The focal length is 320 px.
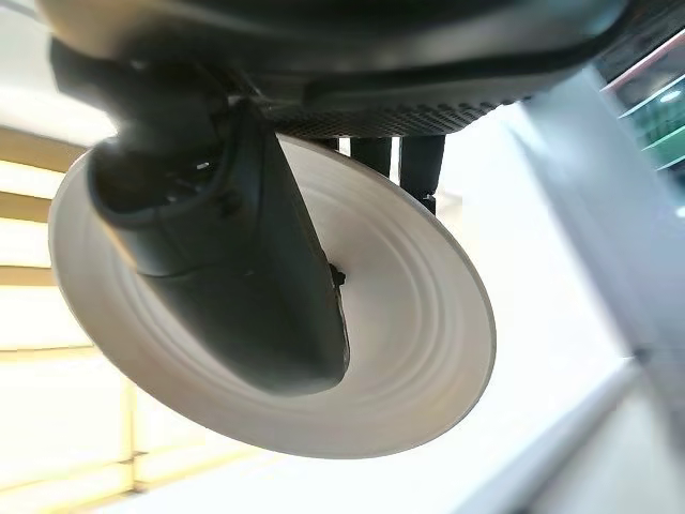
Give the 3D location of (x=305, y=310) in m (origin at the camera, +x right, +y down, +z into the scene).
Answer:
(-0.007, 0.009, 0.070)

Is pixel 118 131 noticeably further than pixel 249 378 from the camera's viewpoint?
No

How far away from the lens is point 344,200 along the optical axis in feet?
0.366

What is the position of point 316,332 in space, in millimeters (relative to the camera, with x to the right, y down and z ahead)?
(-5, 15, 75)

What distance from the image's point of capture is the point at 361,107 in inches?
2.24

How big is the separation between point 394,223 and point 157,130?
0.077m

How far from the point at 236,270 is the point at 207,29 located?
0.114 ft

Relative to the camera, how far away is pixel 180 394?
17.8 cm

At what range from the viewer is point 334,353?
0.271ft

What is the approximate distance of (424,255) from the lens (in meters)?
0.114

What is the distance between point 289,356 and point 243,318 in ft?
0.052

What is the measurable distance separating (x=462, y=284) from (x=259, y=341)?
0.244 feet

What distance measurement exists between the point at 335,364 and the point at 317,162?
61 mm

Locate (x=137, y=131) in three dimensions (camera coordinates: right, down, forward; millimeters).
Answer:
(-30, -21, 49)

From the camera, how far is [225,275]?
0.058 m

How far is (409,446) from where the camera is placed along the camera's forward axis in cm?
15.9

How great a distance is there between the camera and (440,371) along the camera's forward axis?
139 mm

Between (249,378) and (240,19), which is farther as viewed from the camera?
(249,378)

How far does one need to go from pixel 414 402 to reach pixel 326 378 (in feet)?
0.271

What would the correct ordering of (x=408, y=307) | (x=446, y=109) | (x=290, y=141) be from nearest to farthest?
(x=446, y=109)
(x=290, y=141)
(x=408, y=307)

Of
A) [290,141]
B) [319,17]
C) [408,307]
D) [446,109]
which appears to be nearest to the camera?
[319,17]

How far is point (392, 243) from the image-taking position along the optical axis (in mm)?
118

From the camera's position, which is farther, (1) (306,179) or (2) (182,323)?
(1) (306,179)
